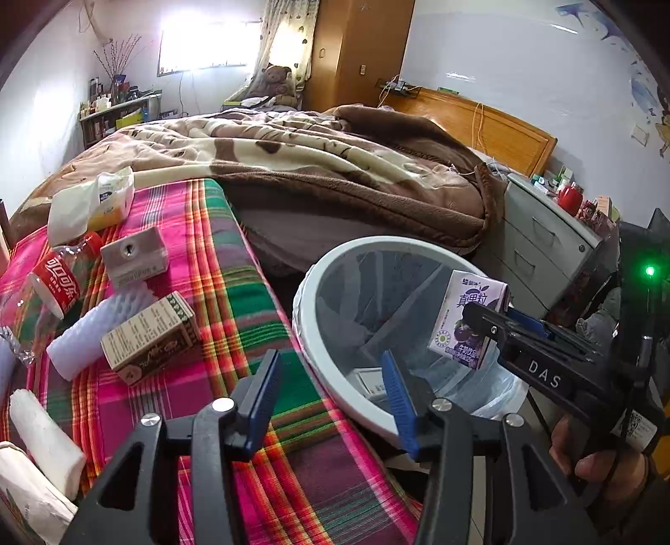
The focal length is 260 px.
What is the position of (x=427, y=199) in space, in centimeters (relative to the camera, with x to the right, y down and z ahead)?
(26.1, -24.4, 63.6)

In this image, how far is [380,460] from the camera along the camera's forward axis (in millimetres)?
137

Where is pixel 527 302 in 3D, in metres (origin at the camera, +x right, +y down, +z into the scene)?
(0.680, 0.042, 0.707)

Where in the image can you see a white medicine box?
(370,381)

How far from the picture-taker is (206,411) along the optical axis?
0.230 ft

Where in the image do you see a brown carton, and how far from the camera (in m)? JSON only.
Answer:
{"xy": [146, 335], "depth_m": 0.131}

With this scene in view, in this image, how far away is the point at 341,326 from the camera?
0.325 metres

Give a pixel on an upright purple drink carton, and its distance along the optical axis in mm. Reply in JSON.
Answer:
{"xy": [447, 319], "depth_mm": 191}

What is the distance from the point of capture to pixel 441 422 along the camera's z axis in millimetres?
68

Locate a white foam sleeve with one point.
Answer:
[96, 327]

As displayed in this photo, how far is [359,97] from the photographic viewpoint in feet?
5.110

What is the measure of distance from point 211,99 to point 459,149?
2.220 metres

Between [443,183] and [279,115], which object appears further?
[279,115]

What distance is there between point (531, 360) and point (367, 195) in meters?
0.483

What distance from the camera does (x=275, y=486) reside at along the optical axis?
11.0cm

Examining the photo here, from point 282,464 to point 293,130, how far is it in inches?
37.49

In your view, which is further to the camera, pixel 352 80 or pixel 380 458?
pixel 352 80

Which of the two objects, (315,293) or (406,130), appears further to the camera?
(406,130)

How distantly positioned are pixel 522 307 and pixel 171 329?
973 millimetres

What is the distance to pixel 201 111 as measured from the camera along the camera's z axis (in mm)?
1762

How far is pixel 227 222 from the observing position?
0.925 ft

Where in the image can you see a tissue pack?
[96,201]

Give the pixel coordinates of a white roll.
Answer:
(46, 436)
